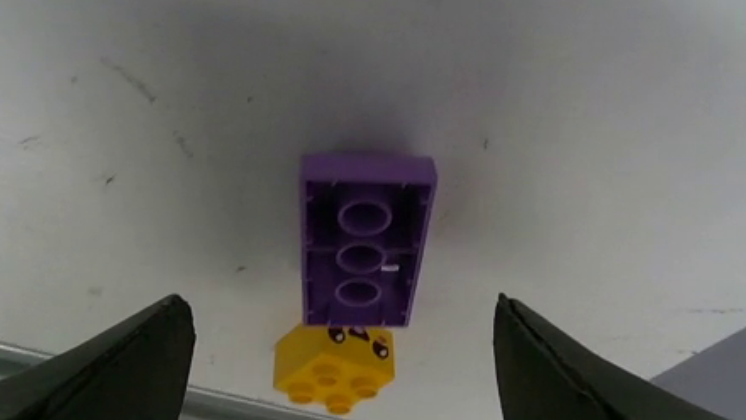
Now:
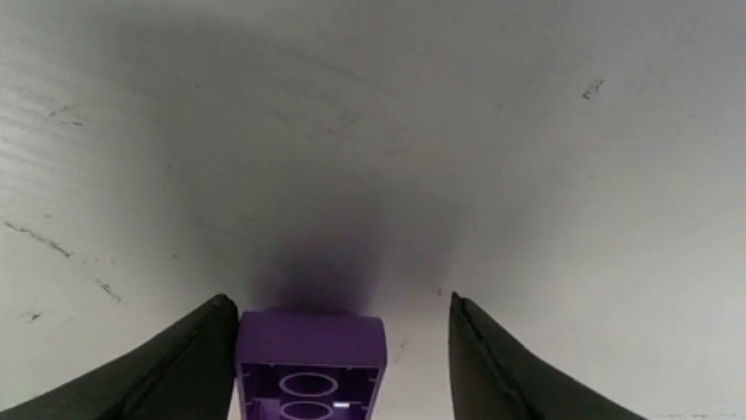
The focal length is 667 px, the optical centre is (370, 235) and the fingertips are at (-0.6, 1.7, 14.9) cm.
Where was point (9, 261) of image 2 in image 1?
[96, 108]
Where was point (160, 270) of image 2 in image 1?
[234, 116]
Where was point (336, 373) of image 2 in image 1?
[391, 198]
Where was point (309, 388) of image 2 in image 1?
[365, 224]
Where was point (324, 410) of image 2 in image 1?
[378, 256]
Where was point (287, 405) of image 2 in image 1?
[344, 249]
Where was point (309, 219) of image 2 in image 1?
[376, 49]
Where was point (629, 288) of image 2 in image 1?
[657, 140]
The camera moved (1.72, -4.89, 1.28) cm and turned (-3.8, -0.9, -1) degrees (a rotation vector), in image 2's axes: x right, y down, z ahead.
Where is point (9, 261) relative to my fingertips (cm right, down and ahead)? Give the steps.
Same point in image 1: (96, 108)
Lens distortion: small
With the camera's turn undone = (96, 108) rotated by (3.8, 0.9, 1) degrees = (107, 58)
Disparity in y = 58 - 261 = -203 px
Pixels from centre = 58 - 235 = -177 px
Depth = (focal length × move down - pixels from centre × move ahead) / disparity = (667 × (-4.89) - (-177) × 1.28) / (-203) = (-3261.63 - (-226.56)) / (-203) = -3035.07 / (-203) = 15.0 cm
Right of the camera = (x - centre x) × depth / focal length = (9 - 370) × 15.0 / 667 = -8.1 cm
Down from the camera = (y - centre y) × depth / focal length = (261 - 235) × 15.0 / 667 = 0.6 cm
From the fingertips = (right, down, depth) - fingertips = (-8.1, 0.6, 15.0) - (-0.6, 1.7, 14.9) = (-7.5, -1.1, 0.1) cm
If I closed now, would that point be between the fingertips? no
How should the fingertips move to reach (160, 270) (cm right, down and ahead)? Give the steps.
Same point in image 1: (234, 116)
Lens distortion: small
With the camera's turn undone = (234, 116) rotated by (3.8, 0.9, 1) degrees = (246, 68)
Disparity in y = 68 - 270 = -202 px
Pixels from centre = 68 - 235 = -167 px
Depth = (focal length × move down - pixels from centre × move ahead) / disparity = (667 × (-4.89) - (-167) × 1.28) / (-202) = (-3261.63 - (-213.76)) / (-202) = -3047.87 / (-202) = 15.1 cm
Right of the camera = (x - centre x) × depth / focal length = (160 - 370) × 15.1 / 667 = -4.8 cm
Down from the camera = (y - centre y) × depth / focal length = (270 - 235) × 15.1 / 667 = 0.8 cm
From the fingertips = (right, down, depth) - fingertips = (-4.8, 0.8, 15.1) - (-0.6, 1.7, 14.9) = (-4.2, -0.9, 0.2) cm
If I closed now, would that point be between the fingertips? maybe
